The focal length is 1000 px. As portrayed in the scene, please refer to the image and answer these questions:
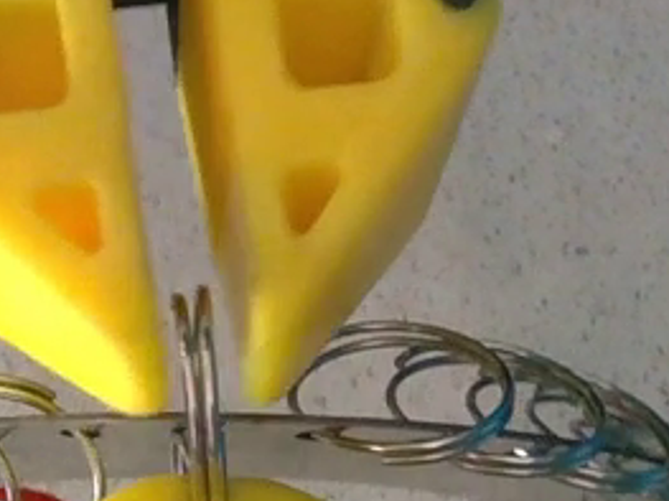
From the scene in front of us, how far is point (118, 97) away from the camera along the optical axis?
0.268 feet

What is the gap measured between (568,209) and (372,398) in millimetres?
119

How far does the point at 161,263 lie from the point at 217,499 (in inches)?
12.40

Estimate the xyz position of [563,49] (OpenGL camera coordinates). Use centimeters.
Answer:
(10.4, 9.3, -46.9)

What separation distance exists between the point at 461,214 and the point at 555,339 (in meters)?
0.062

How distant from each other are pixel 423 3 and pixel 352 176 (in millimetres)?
17

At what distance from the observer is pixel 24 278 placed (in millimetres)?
79

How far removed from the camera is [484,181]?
42.8 centimetres

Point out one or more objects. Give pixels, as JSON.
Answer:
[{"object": "keyring", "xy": [403, 438]}]

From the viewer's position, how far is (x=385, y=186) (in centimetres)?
8.6

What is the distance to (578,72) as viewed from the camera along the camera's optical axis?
1.519 ft

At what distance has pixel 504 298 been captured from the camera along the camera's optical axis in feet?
1.317

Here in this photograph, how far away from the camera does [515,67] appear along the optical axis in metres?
0.461

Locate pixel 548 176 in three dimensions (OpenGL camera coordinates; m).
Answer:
(0.088, 0.032, -0.433)

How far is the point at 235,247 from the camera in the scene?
0.086 meters
